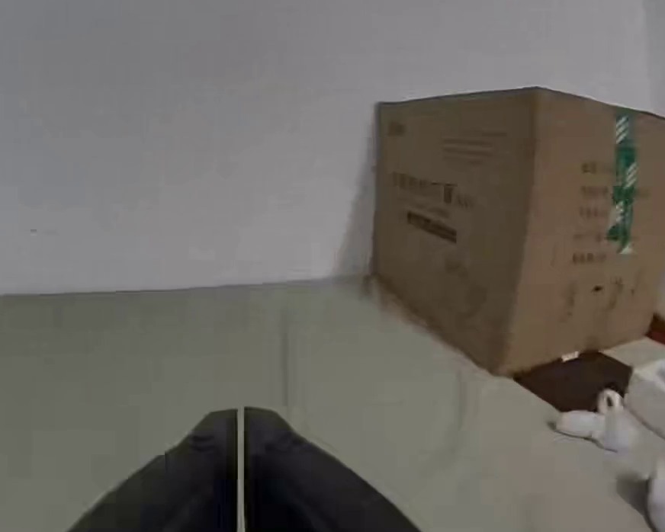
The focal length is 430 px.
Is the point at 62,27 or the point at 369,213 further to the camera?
the point at 369,213

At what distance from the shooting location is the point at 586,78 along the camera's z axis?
1320 millimetres

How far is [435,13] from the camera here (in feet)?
3.65

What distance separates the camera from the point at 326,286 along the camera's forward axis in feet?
3.81

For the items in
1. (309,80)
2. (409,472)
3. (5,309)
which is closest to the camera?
(409,472)

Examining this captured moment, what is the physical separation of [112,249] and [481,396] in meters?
0.91

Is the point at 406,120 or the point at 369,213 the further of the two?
the point at 369,213

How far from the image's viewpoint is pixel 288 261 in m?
1.19

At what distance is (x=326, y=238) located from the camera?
1205 mm

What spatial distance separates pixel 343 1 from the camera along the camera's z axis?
1025mm

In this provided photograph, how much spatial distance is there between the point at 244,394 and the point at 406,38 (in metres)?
1.02

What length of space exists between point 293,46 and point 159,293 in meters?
0.73

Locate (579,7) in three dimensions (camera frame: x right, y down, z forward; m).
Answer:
(0.947, -0.883, 1.241)

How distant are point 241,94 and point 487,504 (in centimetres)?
99.5

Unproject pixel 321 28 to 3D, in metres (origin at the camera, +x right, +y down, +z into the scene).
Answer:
(-0.007, -0.619, 1.030)

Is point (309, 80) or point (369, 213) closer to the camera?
point (309, 80)

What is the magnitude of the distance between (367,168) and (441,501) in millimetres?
907

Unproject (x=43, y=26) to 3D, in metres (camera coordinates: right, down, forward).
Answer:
(-0.683, -0.594, 0.783)

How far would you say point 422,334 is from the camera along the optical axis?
0.91 m

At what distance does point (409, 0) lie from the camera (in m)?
1.08

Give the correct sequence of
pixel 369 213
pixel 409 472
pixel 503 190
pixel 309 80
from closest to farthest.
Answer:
pixel 409 472
pixel 503 190
pixel 309 80
pixel 369 213

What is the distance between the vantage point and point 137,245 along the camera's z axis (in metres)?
1.03

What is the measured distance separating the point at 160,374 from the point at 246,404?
0.17 m
